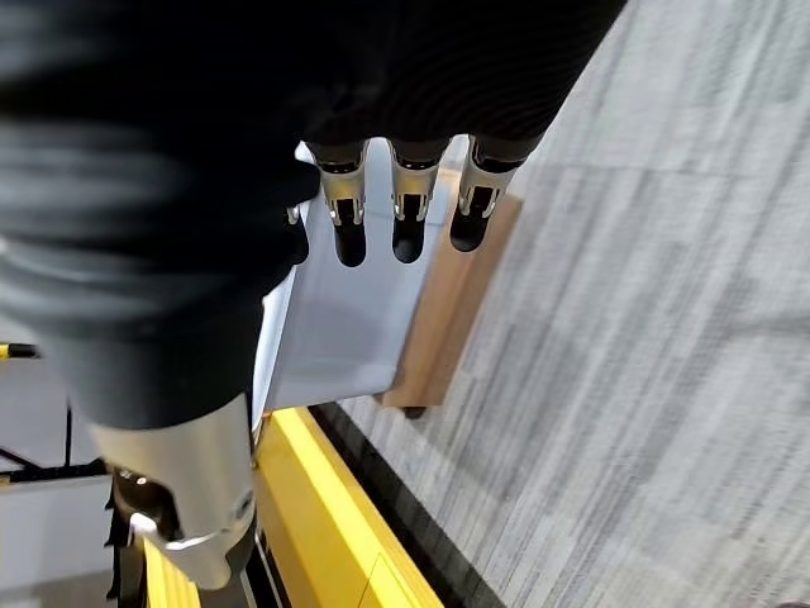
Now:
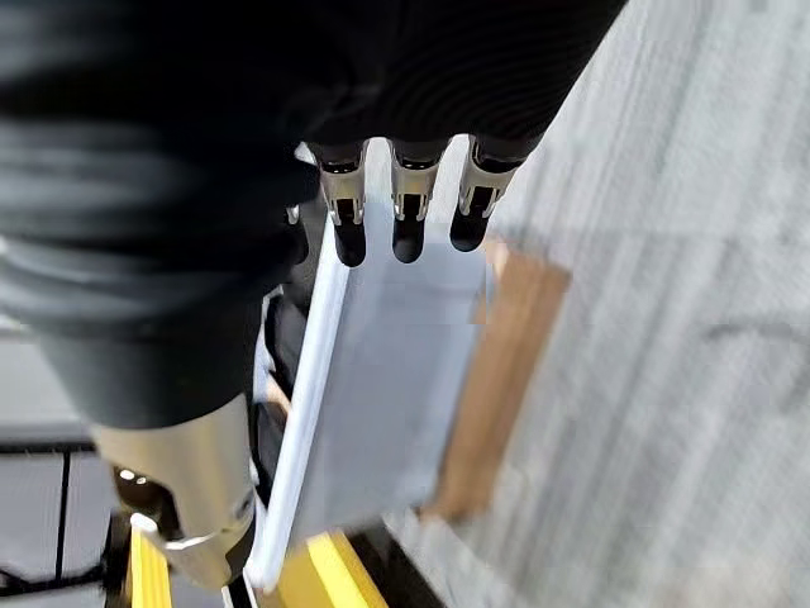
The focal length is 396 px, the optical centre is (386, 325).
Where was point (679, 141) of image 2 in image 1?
[622, 80]
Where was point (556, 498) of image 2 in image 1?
[493, 391]
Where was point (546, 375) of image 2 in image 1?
[495, 291]
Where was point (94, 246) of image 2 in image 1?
on the gripper
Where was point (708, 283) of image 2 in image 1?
[627, 208]
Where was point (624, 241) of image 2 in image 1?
[569, 171]
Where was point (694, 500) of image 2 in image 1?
[594, 385]
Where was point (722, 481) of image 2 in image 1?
[615, 369]
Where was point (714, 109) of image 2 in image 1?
[653, 51]
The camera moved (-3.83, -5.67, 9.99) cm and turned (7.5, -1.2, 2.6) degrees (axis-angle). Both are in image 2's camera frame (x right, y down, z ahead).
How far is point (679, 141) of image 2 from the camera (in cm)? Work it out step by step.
Match in image 1: (622, 80)
Lens distortion: small
Corrected for the turn = (622, 80) rotated by (-7.5, 1.2, -2.6) degrees = (607, 135)
Parallax in x = 607 - 679 = -72 px
Pixels from centre = 607 - 386 = 221 px
Depth = (focal length · move right - pixels from centre · move ahead) / parallax = (396 · (-3.83) - 221 · 9.99) / (-72) = (-1516.68 - 2207.79) / (-72) = -3724.47 / (-72) = 51.7 cm
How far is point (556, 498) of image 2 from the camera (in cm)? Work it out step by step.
Match in image 1: (493, 391)
Lens distortion: small
Corrected for the turn = (493, 391) rotated by (-7.5, 1.2, -2.6) degrees = (510, 441)
Parallax in y = 441 - 498 = -57 px
Pixels from centre = 441 - 325 = 116 px
Depth = (focal length · move down - pixels from centre · move ahead) / parallax = (396 · (-5.67) - 116 · 9.99) / (-57) = (-2245.32 - 1158.84) / (-57) = -3404.16 / (-57) = 59.7 cm
